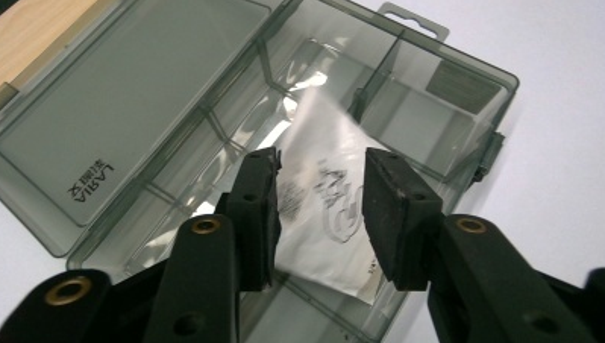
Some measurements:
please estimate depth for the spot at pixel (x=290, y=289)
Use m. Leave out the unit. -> 0.170
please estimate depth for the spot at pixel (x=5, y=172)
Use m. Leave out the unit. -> 0.192
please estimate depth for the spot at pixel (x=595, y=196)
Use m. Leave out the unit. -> 0.184
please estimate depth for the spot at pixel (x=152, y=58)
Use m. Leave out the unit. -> 0.218
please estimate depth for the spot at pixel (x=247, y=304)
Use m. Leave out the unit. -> 0.168
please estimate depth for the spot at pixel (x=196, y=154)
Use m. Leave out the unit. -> 0.187
